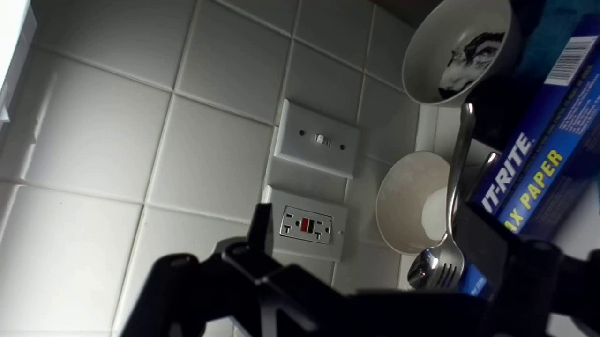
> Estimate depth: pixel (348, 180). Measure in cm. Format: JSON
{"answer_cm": 44}
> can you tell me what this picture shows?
a sideways view of a white tiled wall with a light switch and an outlet, next to bowls, a spoon, a fork and blue boxes, with a dark gripper at the bottom.
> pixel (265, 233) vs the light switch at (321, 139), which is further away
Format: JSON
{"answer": "light switch at (321, 139)"}
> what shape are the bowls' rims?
round
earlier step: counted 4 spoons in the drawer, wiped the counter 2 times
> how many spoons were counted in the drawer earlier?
4 spoons
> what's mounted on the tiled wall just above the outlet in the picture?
a light switch
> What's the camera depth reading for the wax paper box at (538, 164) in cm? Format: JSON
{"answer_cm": 30}
